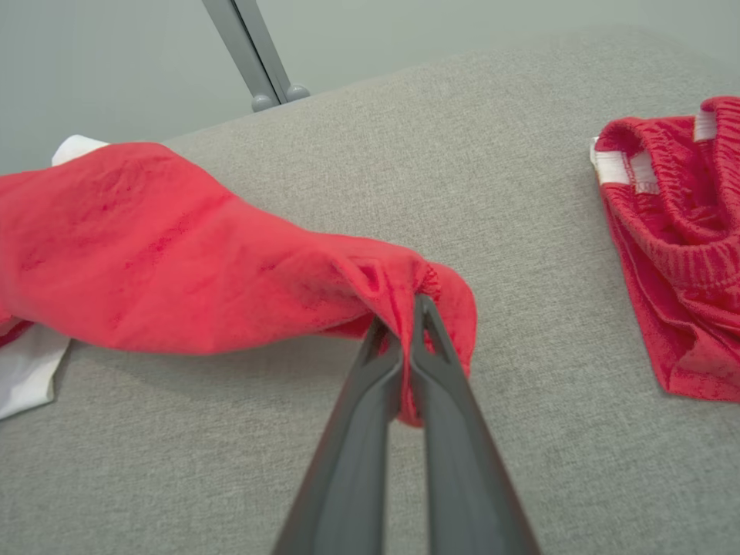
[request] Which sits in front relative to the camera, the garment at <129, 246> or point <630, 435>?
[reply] Point <630, 435> sits closer.
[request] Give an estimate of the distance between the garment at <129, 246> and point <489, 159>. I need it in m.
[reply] The distance is about 0.20 meters.
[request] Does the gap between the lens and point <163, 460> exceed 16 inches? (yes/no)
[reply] no
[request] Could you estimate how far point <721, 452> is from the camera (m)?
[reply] 0.13 meters from the camera.
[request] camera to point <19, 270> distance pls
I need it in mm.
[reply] About 174 millimeters.
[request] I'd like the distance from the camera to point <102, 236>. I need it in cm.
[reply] The camera is 18 centimeters from point <102, 236>.
